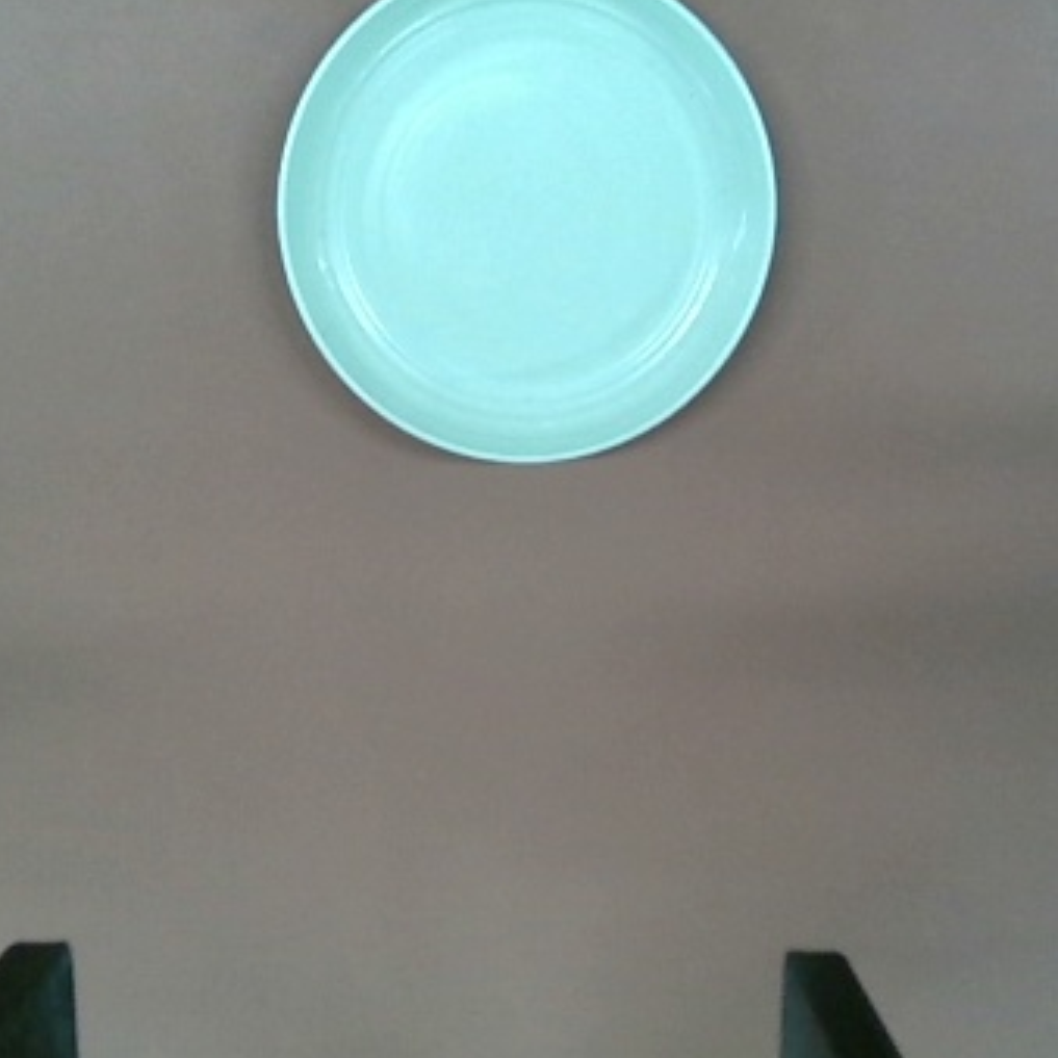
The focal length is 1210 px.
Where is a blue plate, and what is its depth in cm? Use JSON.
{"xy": [529, 182], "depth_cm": 49.5}
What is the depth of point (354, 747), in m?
0.57
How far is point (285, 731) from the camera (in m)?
0.57
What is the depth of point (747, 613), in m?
0.55
